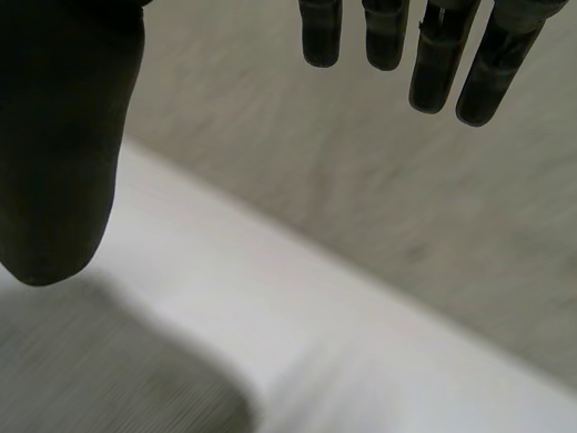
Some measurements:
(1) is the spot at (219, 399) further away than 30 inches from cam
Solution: no
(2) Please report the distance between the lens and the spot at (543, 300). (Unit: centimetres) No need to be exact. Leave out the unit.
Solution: 57
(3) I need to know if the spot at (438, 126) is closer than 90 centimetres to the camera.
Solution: yes
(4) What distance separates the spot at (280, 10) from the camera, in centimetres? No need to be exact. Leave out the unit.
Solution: 68
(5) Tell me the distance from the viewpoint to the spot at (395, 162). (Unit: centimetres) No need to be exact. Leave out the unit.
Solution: 63
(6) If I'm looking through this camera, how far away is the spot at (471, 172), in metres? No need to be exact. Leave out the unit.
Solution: 0.59
